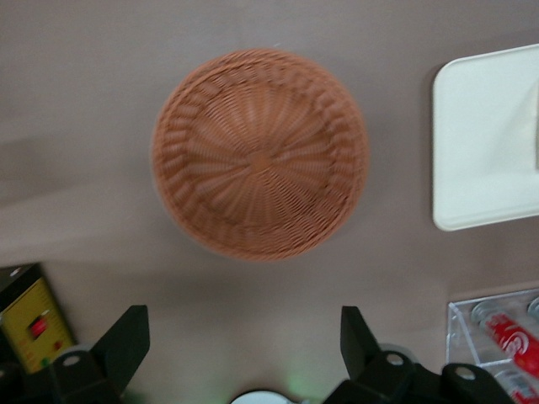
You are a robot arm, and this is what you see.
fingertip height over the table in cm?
35.5
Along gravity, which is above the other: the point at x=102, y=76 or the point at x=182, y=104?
point at x=182, y=104
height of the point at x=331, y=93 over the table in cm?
5.9
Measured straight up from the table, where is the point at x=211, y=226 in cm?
3.0
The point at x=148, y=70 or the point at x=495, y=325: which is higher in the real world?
point at x=495, y=325
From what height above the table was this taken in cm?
48.9
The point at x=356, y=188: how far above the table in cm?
5.7
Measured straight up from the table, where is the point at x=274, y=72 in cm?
3.7
